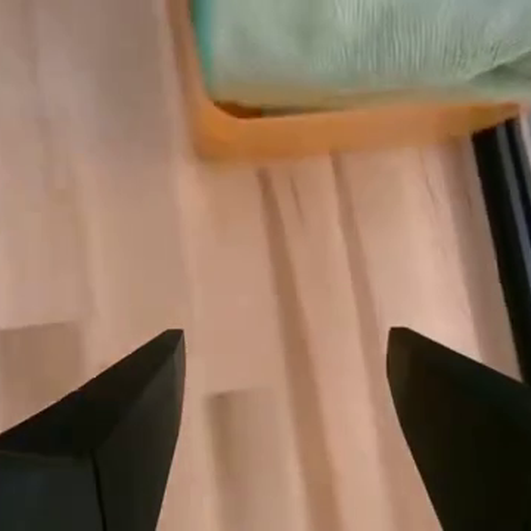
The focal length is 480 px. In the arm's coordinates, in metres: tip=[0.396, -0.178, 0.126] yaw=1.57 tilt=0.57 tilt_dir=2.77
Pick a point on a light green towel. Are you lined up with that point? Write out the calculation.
Light green towel: at (431, 53)
Spot straight below the gripper: (212, 351)
Error right in the picture ≈ 0.067 m
Error up in the picture ≈ 0.109 m
Picture right, in the arm's axes = (cos(yaw), sin(yaw)) = (cos(1.57), sin(1.57)) = (0.001, 1.000)
Picture up, in the arm's axes = (-sin(yaw), cos(yaw)) = (-1.000, 0.001)
Move = error right × picture right + error up × picture up = 0.067 × (0.001, 1.000) + 0.109 × (-1.000, 0.001) = (-0.109, 0.067) m
Target = tip + move = (0.396, -0.178) + (-0.109, 0.067) = (0.287, -0.111) m
Length of the move = √((-0.109)² + 0.067²) = 0.128 m
Lined up (within 0.02 m)? 0.128 ≥ 0.02, so no
